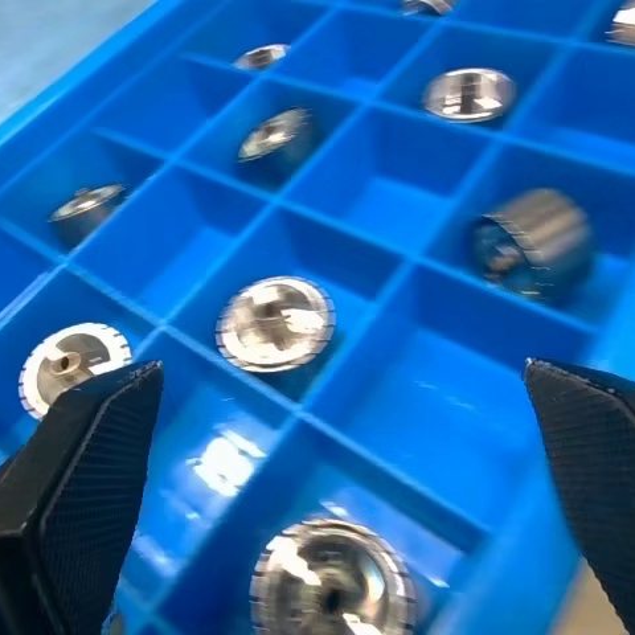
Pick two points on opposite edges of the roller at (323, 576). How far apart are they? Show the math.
Physical size ≈ 4.0 cm
Edge pixels: (253, 576), (409, 576)
Size in the image = 409 − 253 = 156 px
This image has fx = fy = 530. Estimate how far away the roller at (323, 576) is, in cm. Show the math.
Distance from the camera = focal length × physical size ÷ size in the image = 530 × 4.0 ÷ 156 = 13.6 cm
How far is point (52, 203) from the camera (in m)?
0.22
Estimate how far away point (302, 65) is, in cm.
23.4
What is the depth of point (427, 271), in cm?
16.7
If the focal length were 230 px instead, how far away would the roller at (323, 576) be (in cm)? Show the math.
Distance from the camera = focal length × physical size ÷ size in the image = 230 × 4.0 ÷ 156 = 5.9 cm
